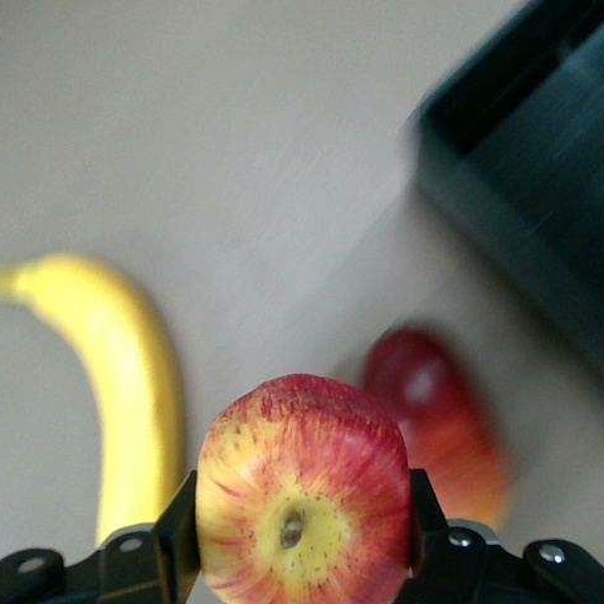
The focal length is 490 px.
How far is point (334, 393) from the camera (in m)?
0.149
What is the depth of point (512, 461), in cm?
28.5
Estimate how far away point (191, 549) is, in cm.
13.9
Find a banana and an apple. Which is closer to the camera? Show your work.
Banana: pixel (79, 295), depth ≈ 25.6 cm
Apple: pixel (303, 487), depth ≈ 13.2 cm
Depths: 13.2 < 25.6
Closer to the camera: apple
